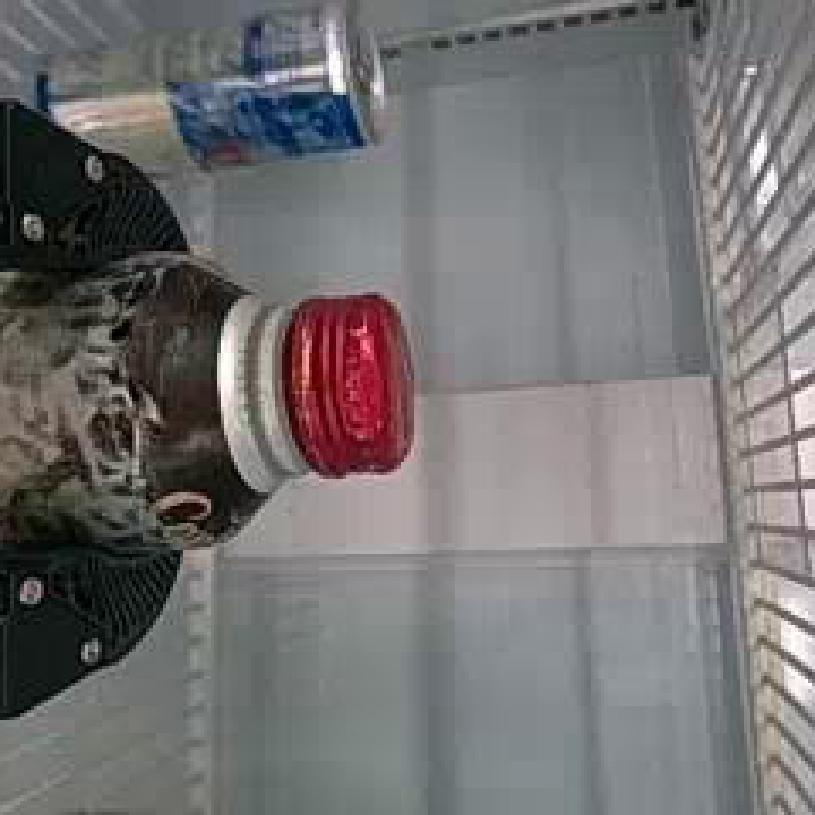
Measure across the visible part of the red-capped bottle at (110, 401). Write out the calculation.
Real size ≈ 5.2 cm
Opposite edges: (109, 270), (113, 545)
Apparent size = √((113 − 109)² + (545 − 270)²) = 275 px
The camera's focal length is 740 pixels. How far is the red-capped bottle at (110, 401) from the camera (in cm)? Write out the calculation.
Distance = focal length × real size ÷ apparent size = 740 × 5.2 ÷ 275 = 14.0 cm
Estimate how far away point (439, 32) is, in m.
0.388
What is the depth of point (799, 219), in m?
0.235
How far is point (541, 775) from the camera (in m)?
0.376
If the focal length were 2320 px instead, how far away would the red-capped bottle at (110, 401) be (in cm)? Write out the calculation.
Distance = focal length × real size ÷ apparent size = 2320 × 5.2 ÷ 275 = 43.9 cm
